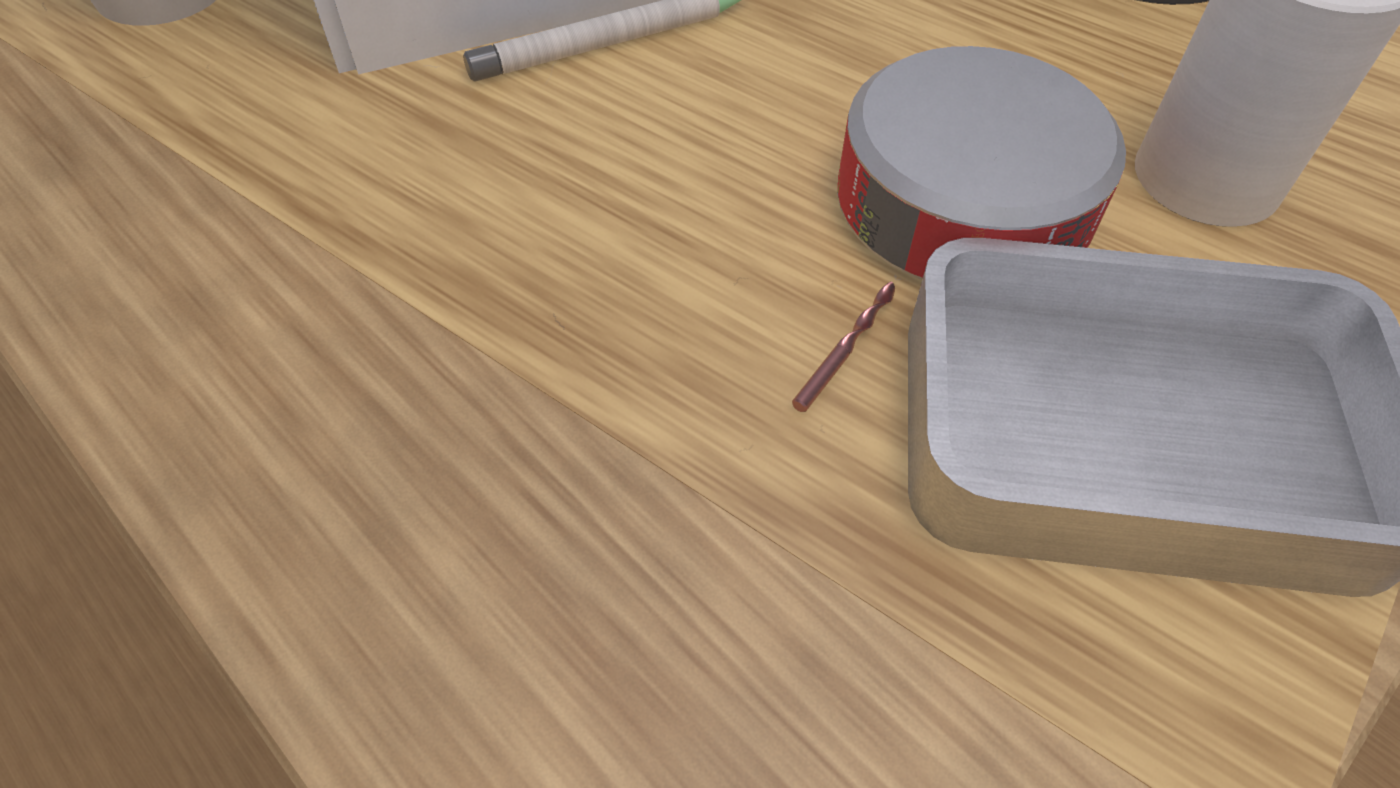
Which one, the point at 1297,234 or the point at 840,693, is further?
the point at 1297,234

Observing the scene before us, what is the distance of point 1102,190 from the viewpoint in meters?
0.28

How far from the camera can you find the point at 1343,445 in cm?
26.5

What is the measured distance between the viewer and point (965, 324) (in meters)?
0.29

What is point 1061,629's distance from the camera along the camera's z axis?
23.6 cm

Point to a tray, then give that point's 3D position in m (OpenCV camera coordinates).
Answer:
(1157, 415), at (0.128, 0.006, 0.270)

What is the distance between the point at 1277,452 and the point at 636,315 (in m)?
0.18

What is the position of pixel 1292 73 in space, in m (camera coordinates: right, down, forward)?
(0.167, -0.090, 0.272)

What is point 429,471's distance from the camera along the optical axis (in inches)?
10.29

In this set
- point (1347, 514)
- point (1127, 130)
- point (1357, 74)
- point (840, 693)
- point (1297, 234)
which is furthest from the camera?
point (1127, 130)

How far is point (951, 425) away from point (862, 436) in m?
0.03

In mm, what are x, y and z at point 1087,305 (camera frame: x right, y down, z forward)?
(115, -26, 287)

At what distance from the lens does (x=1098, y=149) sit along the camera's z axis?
0.946 feet

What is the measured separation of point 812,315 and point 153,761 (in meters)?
1.14

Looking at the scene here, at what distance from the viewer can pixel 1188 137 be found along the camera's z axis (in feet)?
1.00

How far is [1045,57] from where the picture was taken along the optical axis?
0.37m

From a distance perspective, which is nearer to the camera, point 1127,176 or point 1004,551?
point 1004,551

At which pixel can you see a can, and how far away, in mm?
[975,155], 286 mm

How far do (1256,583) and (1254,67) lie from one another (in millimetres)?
147
